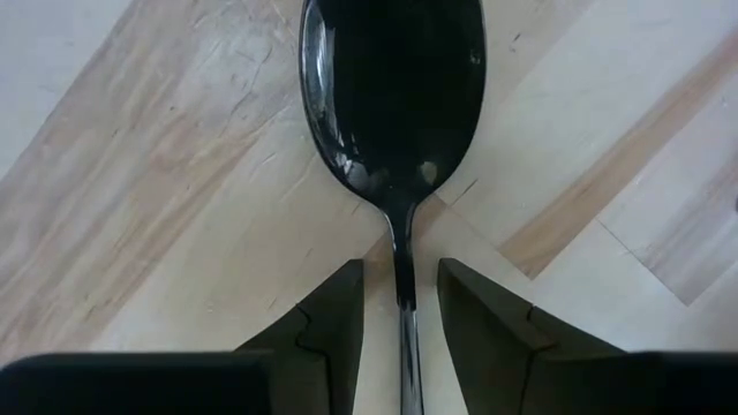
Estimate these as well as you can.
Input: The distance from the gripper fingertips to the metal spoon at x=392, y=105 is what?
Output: 4.9 cm away.
